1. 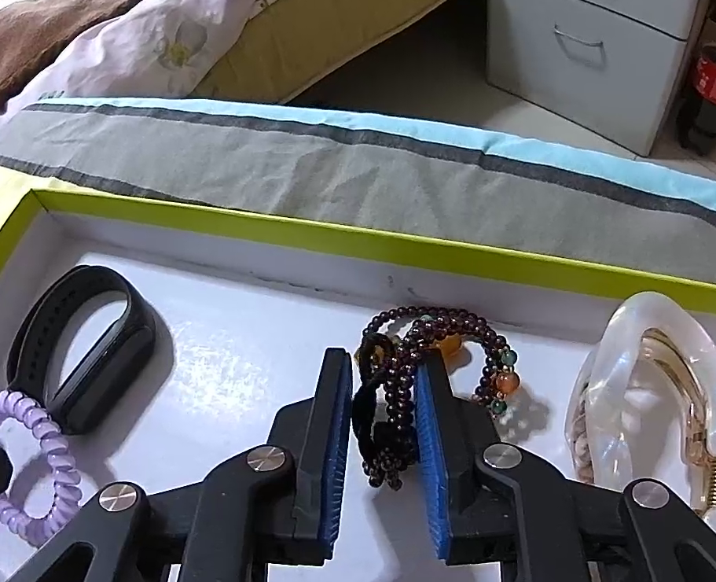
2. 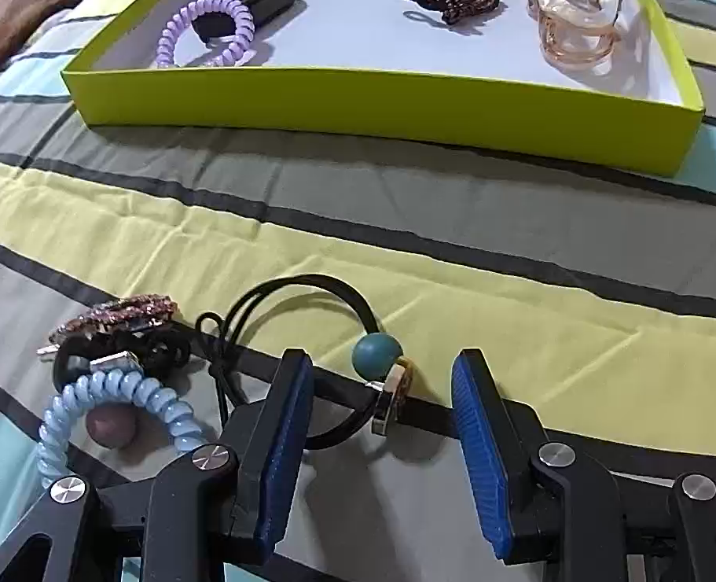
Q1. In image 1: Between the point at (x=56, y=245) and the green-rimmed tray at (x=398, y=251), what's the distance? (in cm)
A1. approx. 15.6 centimetres

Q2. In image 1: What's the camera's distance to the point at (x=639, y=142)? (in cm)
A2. approx. 76.4 centimetres

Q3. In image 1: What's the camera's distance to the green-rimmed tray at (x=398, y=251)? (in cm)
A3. approx. 13.3 centimetres

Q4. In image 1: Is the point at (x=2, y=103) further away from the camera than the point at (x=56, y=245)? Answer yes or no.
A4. yes

